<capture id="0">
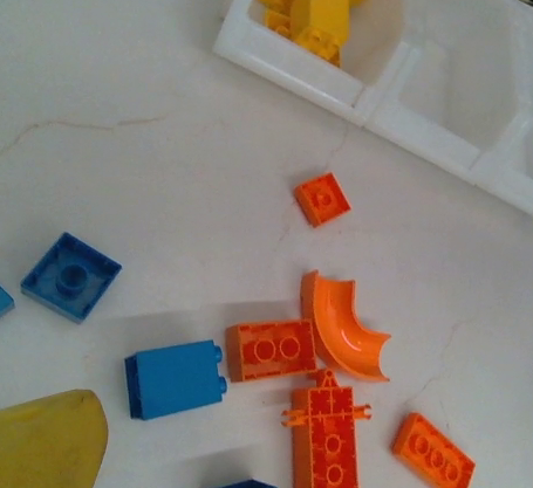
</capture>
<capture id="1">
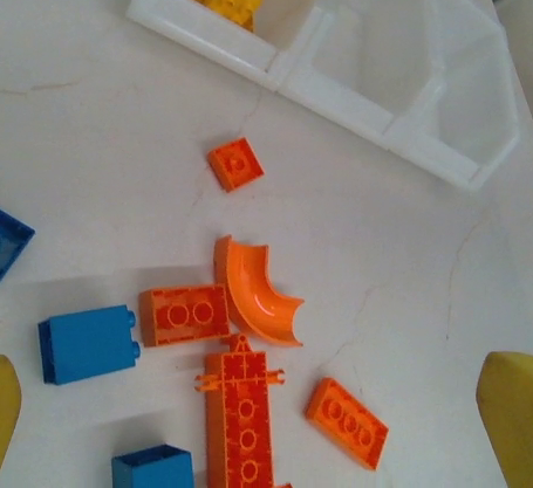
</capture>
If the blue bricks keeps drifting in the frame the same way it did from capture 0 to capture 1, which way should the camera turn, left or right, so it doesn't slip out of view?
Left.
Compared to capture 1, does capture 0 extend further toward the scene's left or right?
Left.
